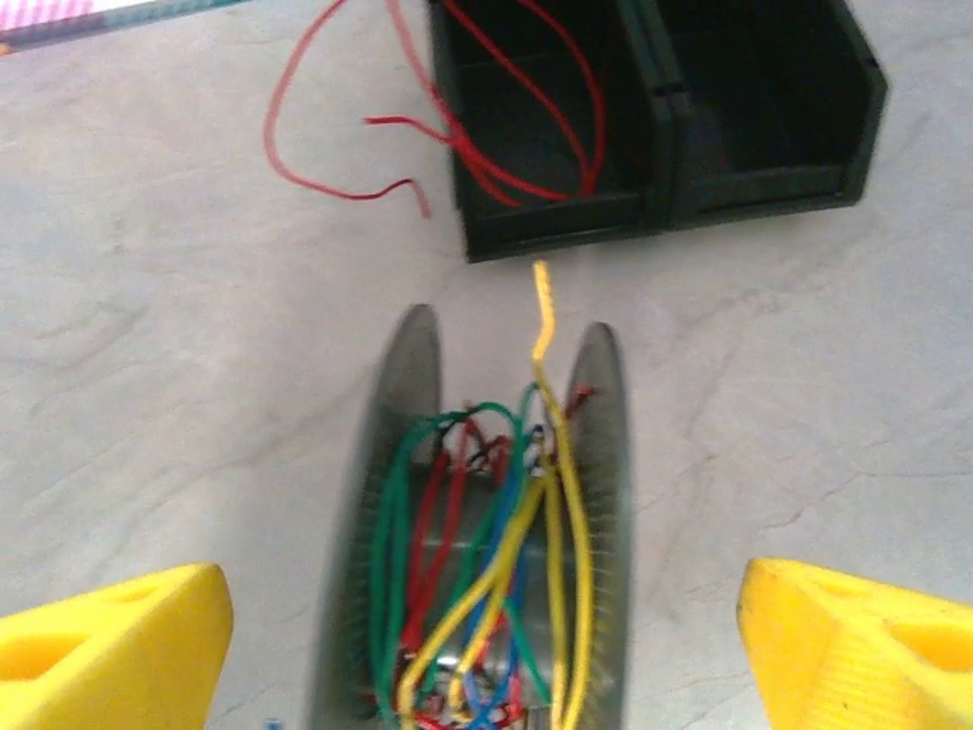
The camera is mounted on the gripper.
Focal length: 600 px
how far is the black bin at pixel [776, 82] in front of gripper along the direction its pointing
A) 26.9 centimetres
B) 37.7 centimetres
=> B
How much left-right adjustment before the fingers are lined up with the black bin at pixel [776, 82]?
A) 20.3 centimetres to the left
B) 20.3 centimetres to the right
=> B
